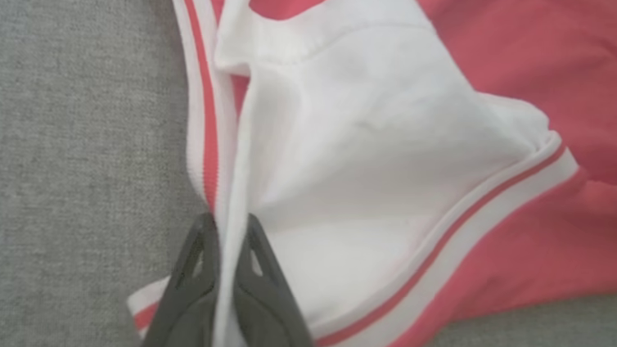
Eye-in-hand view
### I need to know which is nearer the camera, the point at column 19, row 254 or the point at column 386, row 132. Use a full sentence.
Looking at the point at column 19, row 254 and the point at column 386, row 132, the camera sits closer to the point at column 19, row 254.

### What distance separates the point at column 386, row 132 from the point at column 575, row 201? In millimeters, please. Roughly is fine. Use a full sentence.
As the crow flies, the point at column 386, row 132 to the point at column 575, row 201 is 95 millimetres.

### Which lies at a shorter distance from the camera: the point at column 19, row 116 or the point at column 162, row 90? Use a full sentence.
Between the point at column 19, row 116 and the point at column 162, row 90, the one closer to the camera is the point at column 19, row 116.

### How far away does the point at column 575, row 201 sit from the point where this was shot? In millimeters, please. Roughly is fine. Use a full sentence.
In this image, the depth of the point at column 575, row 201 is roughly 173 millimetres.

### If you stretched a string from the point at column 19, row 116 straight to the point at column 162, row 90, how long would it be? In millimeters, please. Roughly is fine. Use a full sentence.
A string stretched from the point at column 19, row 116 to the point at column 162, row 90 would measure 45 millimetres.

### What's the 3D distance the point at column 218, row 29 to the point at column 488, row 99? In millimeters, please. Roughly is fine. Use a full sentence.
In the real scene, the point at column 218, row 29 and the point at column 488, row 99 are separated by 95 millimetres, point to point.

